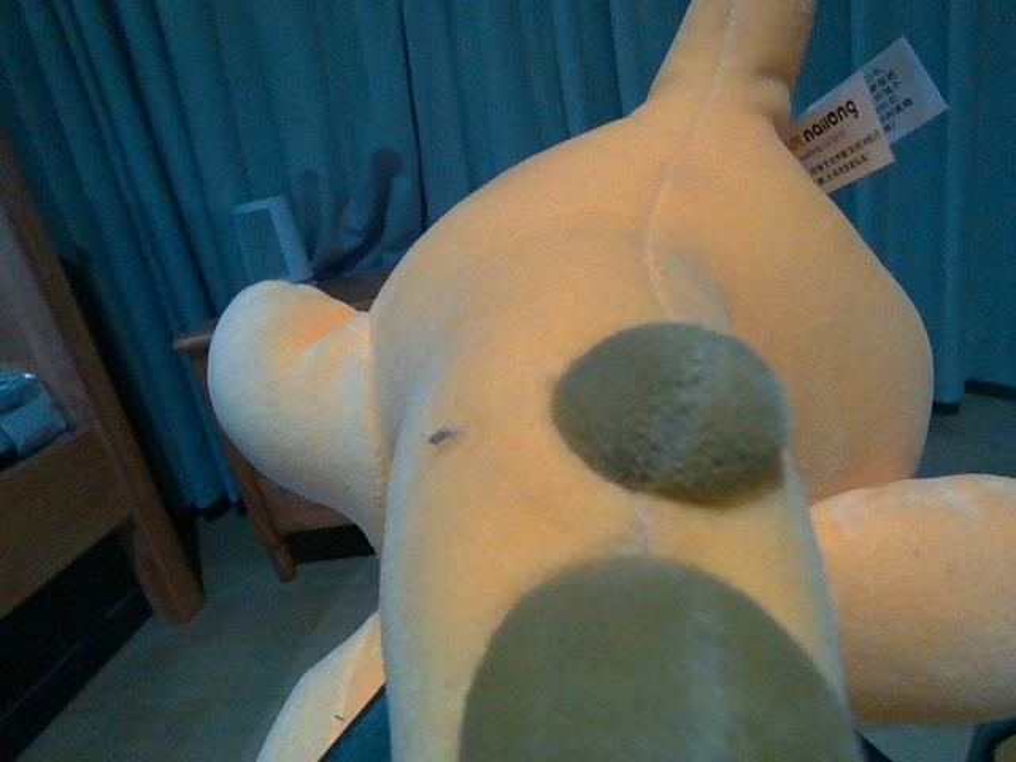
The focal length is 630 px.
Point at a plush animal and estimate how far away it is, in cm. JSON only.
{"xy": [619, 421], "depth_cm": 6.1}
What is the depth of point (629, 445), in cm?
6.0
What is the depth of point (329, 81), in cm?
116.3
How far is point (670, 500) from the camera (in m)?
0.060
